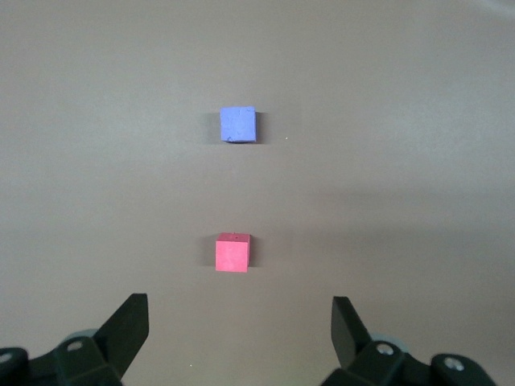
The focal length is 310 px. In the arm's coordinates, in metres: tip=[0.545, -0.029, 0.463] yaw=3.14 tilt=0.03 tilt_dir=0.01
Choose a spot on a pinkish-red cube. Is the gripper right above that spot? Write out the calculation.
Pinkish-red cube: pixel (233, 245)
Where the gripper would land: (261, 206)
Error right in the image ~ -0.053 m
Error up in the image ~ -0.066 m
Image right, in the arm's axes = (cos(yaw), sin(yaw)) = (cos(3.14), sin(3.14)) = (-1.000, 0.002)
Image up, in the arm's axes = (-sin(yaw), cos(yaw)) = (-0.002, -1.000)
Move = error right * image right + error up * image up = -0.053 * (-1.000, 0.002) + (-0.066) * (-0.002, -1.000) = (0.053, 0.066) m
New position = tip + move = (0.545, -0.029) + (0.053, 0.066) = (0.598, 0.037) m
Length of the move = sqrt(0.053**2 + 0.066**2) = 0.085 m
Lined up (within 0.02 m)? 0.085 >= 0.02, so no
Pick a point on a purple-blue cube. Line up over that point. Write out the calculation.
Purple-blue cube: pixel (238, 120)
Where the gripper would land: (261, 206)
Error right in the image ~ -0.036 m
Error up in the image ~ 0.163 m
Image right, in the arm's axes = (cos(yaw), sin(yaw)) = (cos(3.14), sin(3.14)) = (-1.000, 0.002)
Image up, in the arm's axes = (-sin(yaw), cos(yaw)) = (-0.002, -1.000)
Move = error right * image right + error up * image up = -0.036 * (-1.000, 0.002) + 0.163 * (-0.002, -1.000) = (0.036, -0.163) m
New position = tip + move = (0.545, -0.029) + (0.036, -0.163) = (0.581, -0.192) m
Length of the move = sqrt(0.036**2 + (-0.163)**2) = 0.167 m
Already lined up (within 0.02 m)? 0.167 >= 0.02, so no
